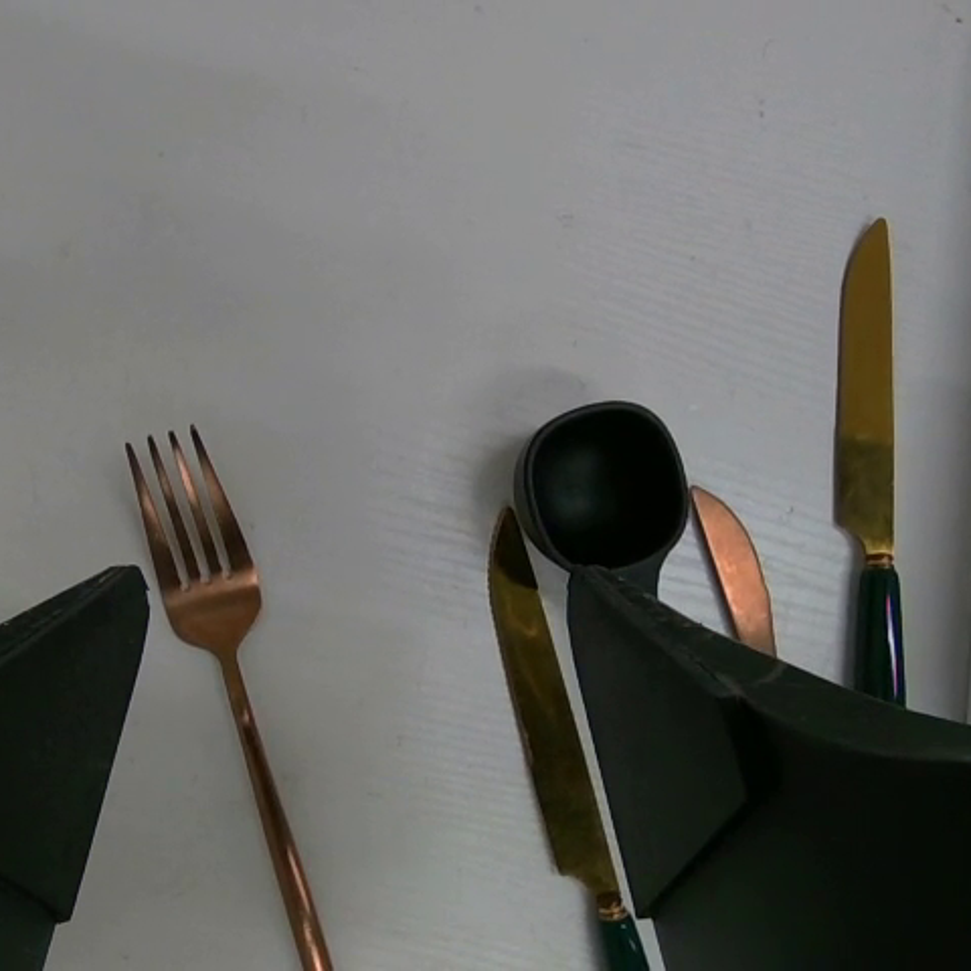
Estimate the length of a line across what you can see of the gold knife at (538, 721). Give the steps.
Physical span ≈ 1.6 cm
Edge pixels: (518, 727), (571, 713)
Span in the image = √((571 − 518)² + (727 − 713)²) = 55 px
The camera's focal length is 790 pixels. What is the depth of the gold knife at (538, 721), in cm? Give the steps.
Depth = focal length × physical span / span in the image = 790 × 1.6 / 55 = 23.0 cm
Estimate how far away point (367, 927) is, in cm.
21.5
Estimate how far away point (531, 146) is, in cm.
25.5
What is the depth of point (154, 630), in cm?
22.2
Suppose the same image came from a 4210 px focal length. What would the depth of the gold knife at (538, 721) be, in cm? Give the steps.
Depth = focal length × physical span / span in the image = 4210 × 1.6 / 55 = 122.5 cm
